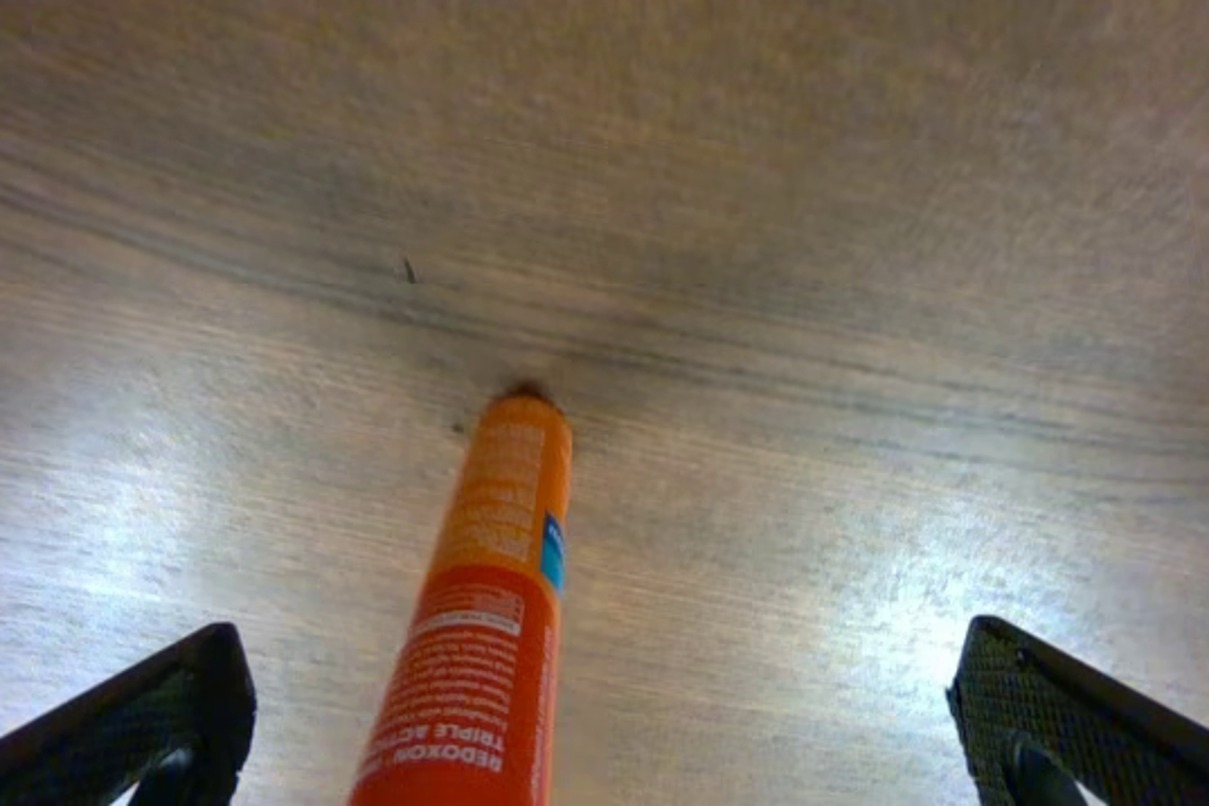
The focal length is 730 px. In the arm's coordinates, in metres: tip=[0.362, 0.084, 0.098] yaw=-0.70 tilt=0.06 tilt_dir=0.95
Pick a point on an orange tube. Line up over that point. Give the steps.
Orange tube: at (460, 746)
Going straight down, the gripper lands at: (610, 375)
Offset right in the picture ≈ -0.019 m
Offset up in the picture ≈ -0.012 m
Picture right, in the arm's axes = (cos(yaw), sin(yaw)) = (cos(-0.70), sin(-0.70)) = (0.765, -0.644)
Picture up, in the arm's axes = (-sin(yaw), cos(yaw)) = (0.644, 0.765)
Move = offset right × picture right + offset up × picture up = -0.019 × (0.765, -0.644) + (-0.012) × (0.644, 0.765) = (-0.022, 0.003) m
New position = tip + move = (0.362, 0.084) + (-0.022, 0.003) = (0.340, 0.087) m
Length of the move = √((-0.022)² + 0.003²) = 0.022 m
Already lined up (within 0.02 m)? 0.022 ≥ 0.02, so no
